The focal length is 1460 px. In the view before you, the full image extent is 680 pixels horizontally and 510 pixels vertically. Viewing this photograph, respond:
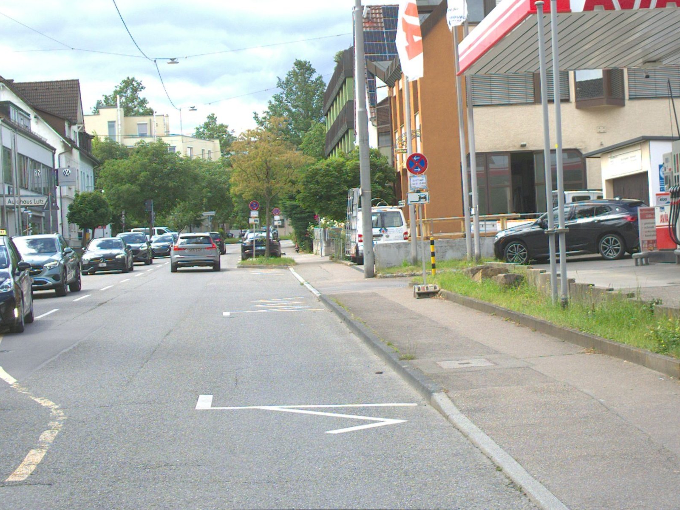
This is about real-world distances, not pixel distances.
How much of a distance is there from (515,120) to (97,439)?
41284mm

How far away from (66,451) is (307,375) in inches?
218

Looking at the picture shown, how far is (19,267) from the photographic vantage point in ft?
80.6

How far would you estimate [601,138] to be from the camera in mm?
51201

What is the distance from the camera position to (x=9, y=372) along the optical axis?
16.6m

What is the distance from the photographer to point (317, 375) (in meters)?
15.6

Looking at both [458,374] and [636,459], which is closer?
[636,459]

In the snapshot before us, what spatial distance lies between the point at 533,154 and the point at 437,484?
53.0 m

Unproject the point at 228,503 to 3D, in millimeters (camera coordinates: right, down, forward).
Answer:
(-641, 1417, 8354)

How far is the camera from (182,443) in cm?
1068

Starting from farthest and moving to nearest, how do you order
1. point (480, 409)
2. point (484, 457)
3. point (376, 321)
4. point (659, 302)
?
point (376, 321) > point (659, 302) > point (480, 409) > point (484, 457)

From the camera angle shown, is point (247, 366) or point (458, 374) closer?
point (458, 374)

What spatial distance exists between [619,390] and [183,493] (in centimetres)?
472

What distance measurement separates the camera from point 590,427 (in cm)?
1054

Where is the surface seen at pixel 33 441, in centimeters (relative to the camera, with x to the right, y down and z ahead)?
(-230, 139, 1096)

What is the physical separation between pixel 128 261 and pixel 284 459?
158 feet

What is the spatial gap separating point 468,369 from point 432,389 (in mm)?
1299

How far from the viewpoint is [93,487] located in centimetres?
887

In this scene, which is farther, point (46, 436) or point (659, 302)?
point (659, 302)

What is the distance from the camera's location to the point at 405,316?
76.4 ft

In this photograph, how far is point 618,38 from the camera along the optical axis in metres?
24.1

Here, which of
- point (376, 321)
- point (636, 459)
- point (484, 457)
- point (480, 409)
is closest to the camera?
point (636, 459)

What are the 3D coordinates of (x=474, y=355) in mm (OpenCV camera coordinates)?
(1488, 1108, 16176)
